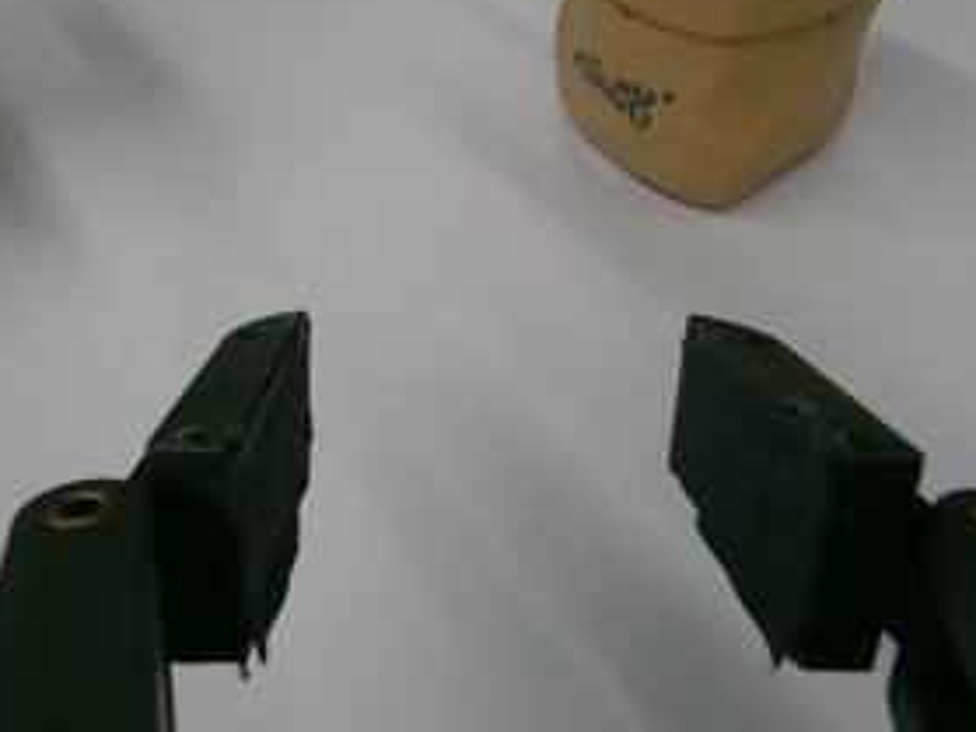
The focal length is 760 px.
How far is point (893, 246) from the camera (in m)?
0.194
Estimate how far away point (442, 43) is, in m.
0.284
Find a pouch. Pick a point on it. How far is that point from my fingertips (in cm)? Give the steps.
Where the fingertips would meet: pixel (477, 370), depth ≈ 11.2 cm
Pouch: pixel (725, 40), depth ≈ 17.1 cm
Forward = object depth - fingertip depth = 17.1 - 11.2 = 5.9 cm
Right of the fingertips ≈ 6.1 cm
Down from the fingertips ≈ -7.0 cm
Total distance = √(forward² + right² + down²) = √(5.9² + 6.1² + (-7.0)²) = 11.0 cm
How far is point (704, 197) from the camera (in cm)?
20.9
